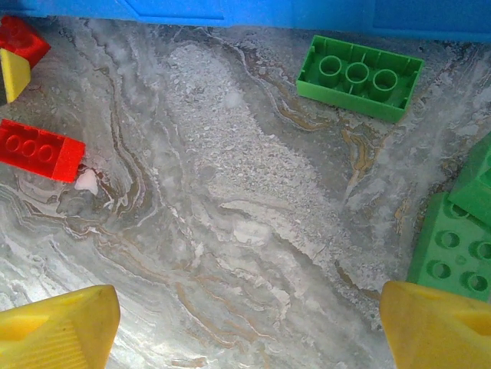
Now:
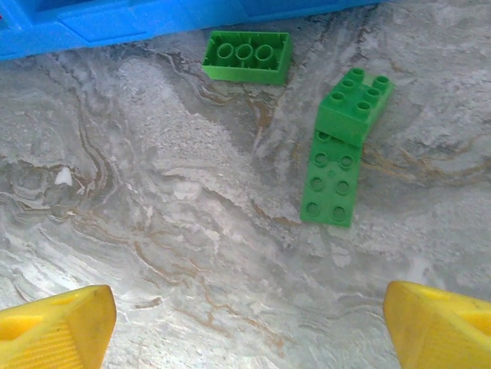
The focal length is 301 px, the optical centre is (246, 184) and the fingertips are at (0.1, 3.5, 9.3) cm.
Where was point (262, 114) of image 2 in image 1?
[361, 155]
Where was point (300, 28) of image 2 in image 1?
[422, 48]
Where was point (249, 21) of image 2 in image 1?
[371, 32]
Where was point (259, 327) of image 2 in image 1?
out of view
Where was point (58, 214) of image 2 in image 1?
[77, 227]
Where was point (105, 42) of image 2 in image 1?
[162, 20]
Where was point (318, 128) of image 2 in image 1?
[454, 201]
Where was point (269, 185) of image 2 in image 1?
[361, 247]
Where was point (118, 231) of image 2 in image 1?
[155, 265]
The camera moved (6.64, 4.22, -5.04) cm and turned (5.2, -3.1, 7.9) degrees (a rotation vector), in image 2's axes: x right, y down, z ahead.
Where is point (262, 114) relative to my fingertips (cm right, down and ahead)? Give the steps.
Same point in image 1: (361, 155)
Lens distortion: small
Corrected for the turn = (361, 155) rotated by (-5.2, 3.1, -7.9) degrees = (376, 165)
Parallax in x = 376 - 262 = 114 px
Pixels from centre = 376 - 246 = 130 px
Depth = (focal length * move right - pixels from centre * move ahead) / parallax = (301 * 6.64 - 130 * (-5.04)) / 114 = (1998.64 - (-655.2)) / 114 = 2653.84 / 114 = 23.3 cm
Right of the camera = (x - centre x) * depth / focal length = (262 - 246) * 23.3 / 301 = 1.2 cm
Down from the camera = (y - centre y) * depth / focal length = (114 - 184) * 23.3 / 301 = -5.4 cm
From the fingertips = (right, down, depth) - fingertips = (1.2, -5.4, 23.3) - (0.1, 3.5, 9.3) = (1.1, -8.9, 14.0) cm
Between the fingers? no
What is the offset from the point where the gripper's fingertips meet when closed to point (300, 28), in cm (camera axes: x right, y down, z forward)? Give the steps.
Same point in image 1: (422, 48)
Lens distortion: small
Corrected for the turn = (422, 48) rotated by (-5.2, 3.1, -7.9) degrees = (418, 53)
Parallax in x = 418 - 300 = 118 px
Pixels from centre = 418 - 246 = 172 px
Depth = (focal length * move right - pixels from centre * move ahead) / parallax = (301 * 6.64 - 172 * (-5.04)) / 118 = (1998.64 - (-866.88)) / 118 = 2865.52 / 118 = 24.3 cm
Right of the camera ~ 4.4 cm
Down from the camera ~ -12.8 cm
From the fingertips = (right, down, depth) - fingertips = (4.4, -12.8, 24.3) - (0.1, 3.5, 9.3) = (4.3, -16.3, 15.0) cm
Between the fingers? no
